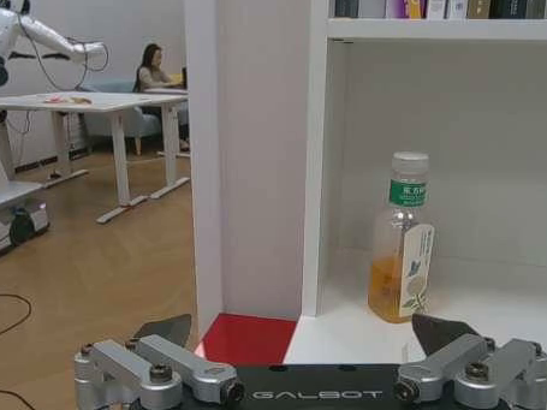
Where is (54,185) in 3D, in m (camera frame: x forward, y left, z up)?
(3.842, 1.774, 0.156)

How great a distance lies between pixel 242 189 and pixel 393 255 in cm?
34.6

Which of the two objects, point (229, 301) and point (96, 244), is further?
point (96, 244)

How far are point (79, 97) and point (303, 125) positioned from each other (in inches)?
121.84

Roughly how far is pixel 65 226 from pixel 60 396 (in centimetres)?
167.3

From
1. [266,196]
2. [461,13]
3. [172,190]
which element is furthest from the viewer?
[172,190]

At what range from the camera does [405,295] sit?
555mm

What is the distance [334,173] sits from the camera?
0.652 metres

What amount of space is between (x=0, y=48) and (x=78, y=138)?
2.452 metres

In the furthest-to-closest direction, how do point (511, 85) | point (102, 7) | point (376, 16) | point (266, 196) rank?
point (102, 7) > point (266, 196) > point (511, 85) > point (376, 16)

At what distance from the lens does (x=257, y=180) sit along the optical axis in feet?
2.651

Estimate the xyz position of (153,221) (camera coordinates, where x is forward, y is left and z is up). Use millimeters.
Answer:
(3084, 781, -110)

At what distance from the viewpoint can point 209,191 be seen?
830mm

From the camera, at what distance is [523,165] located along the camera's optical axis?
2.267ft

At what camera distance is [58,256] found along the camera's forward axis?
2548mm

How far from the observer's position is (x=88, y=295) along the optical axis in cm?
215.0

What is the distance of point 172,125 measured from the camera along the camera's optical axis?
378.3cm

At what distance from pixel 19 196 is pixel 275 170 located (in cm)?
229.0

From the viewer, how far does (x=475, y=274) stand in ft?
2.288

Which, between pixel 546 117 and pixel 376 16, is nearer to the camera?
pixel 376 16

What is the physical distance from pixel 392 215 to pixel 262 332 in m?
0.384

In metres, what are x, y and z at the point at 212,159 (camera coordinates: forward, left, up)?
(0.811, 0.104, 0.078)

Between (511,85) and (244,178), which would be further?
(244,178)
